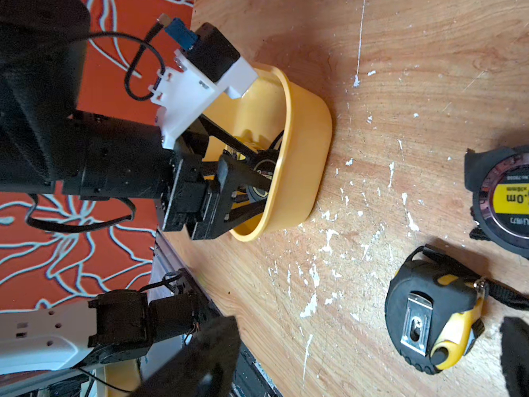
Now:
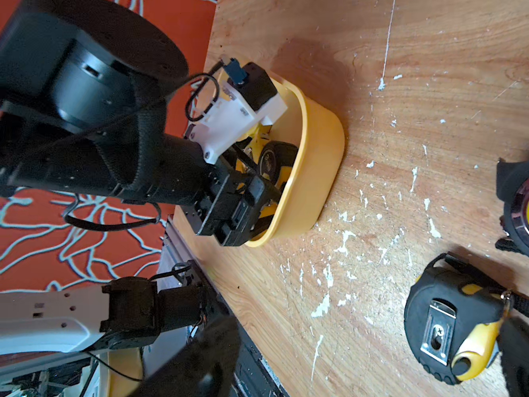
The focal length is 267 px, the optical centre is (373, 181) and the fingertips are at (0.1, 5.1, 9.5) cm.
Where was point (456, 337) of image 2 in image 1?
[434, 328]
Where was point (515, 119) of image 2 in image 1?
[484, 109]
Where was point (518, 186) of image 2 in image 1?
[484, 176]
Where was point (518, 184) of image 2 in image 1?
[484, 174]
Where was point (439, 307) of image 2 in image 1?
[417, 299]
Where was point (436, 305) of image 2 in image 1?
[413, 297]
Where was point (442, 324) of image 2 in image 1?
[420, 316]
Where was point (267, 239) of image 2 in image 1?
[255, 237]
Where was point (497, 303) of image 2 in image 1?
[470, 292]
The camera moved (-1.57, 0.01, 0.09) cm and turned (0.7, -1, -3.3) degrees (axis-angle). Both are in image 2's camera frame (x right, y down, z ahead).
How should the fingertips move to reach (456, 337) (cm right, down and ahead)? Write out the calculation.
In image 1: (434, 328)
Lens distortion: small
With the camera's turn undone = (434, 328) rotated by (-0.7, 1, 3.3) degrees = (431, 336)
Shift in x = 431 - 456 = -25 px
Pixels from centre = 431 - 373 = 58 px
Depth = (focal length · move right - pixels from centre · move ahead) / shift = (267 · (-1.57) - 58 · 0.09) / (-25) = (-419.19 - 5.22) / (-25) = -424.41 / (-25) = 17.0 cm
Right of the camera ≈ 5.3 cm
Down from the camera ≈ 9.3 cm
Offset = (right, down, depth) - fingertips = (5.3, 9.3, 17.0) - (0.1, 5.1, 9.5) = (5.2, 4.2, 7.5) cm
If I closed now, would that point be between the fingertips? no
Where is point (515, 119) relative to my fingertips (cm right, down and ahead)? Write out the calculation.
In image 1: (484, 109)
Lens distortion: small
With the camera's turn undone = (484, 109) rotated by (-0.7, 1, 3.3) degrees = (493, 119)
Shift in x = 493 - 515 = -22 px
Pixels from centre = 493 - 373 = 120 px
Depth = (focal length · move right - pixels from centre · move ahead) / shift = (267 · (-1.57) - 120 · 0.09) / (-22) = (-419.19 - 10.8) / (-22) = -429.99 / (-22) = 19.5 cm
Right of the camera ≈ 10.4 cm
Down from the camera ≈ -4.2 cm
Offset = (right, down, depth) - fingertips = (10.4, -4.2, 19.5) - (0.1, 5.1, 9.5) = (10.3, -9.3, 10.0) cm
If I closed now, would that point be between the fingertips? no
